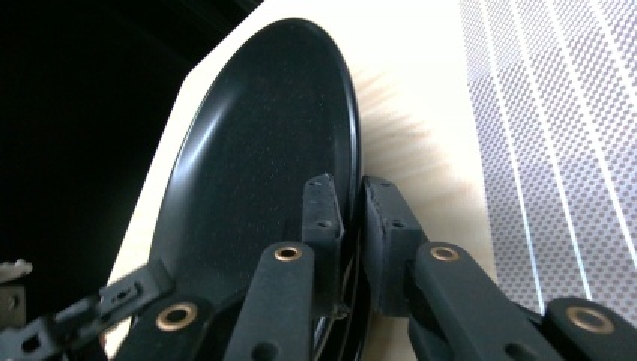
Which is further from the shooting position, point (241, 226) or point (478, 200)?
point (241, 226)

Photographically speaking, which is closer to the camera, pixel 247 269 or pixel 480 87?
pixel 480 87

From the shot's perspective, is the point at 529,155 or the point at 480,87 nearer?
the point at 529,155

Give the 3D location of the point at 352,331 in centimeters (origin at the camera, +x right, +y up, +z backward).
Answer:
(1.0, -4.5, -9.6)

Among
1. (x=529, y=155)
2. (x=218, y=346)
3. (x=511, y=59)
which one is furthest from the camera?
(x=511, y=59)

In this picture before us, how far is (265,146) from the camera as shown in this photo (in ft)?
0.673

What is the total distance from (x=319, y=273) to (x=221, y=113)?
197 mm

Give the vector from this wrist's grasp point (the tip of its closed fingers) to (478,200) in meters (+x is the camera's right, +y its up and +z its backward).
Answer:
(0.057, -0.002, -0.022)

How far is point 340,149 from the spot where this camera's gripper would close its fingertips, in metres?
0.031

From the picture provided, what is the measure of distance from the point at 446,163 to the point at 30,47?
1495 millimetres

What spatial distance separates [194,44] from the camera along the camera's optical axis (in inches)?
60.89

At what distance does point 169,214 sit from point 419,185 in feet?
0.612

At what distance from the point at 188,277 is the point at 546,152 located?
20.8 cm

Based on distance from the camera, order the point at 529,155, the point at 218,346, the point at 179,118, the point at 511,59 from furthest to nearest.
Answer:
the point at 179,118, the point at 511,59, the point at 529,155, the point at 218,346

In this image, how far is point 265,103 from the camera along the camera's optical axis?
0.213 meters

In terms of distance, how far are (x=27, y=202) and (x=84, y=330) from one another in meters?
1.172

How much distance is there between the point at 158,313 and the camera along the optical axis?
0.059 metres

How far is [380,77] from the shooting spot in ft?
0.681

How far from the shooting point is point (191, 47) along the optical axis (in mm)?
1559

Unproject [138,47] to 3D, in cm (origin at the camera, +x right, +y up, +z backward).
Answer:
(-77.4, 57.4, -140.2)

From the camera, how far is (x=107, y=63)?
130.2 cm

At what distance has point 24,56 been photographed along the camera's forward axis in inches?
43.38

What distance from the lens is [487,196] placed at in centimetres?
13.2

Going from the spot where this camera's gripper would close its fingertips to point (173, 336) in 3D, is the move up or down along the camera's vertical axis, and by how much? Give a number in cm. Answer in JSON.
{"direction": "down", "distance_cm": 2.0}

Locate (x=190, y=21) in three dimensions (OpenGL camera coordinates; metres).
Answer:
(-0.573, 0.709, -1.455)

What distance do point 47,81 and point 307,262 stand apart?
1.477m

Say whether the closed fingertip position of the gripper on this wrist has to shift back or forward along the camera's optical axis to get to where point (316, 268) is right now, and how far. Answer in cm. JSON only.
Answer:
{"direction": "back", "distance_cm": 3.6}
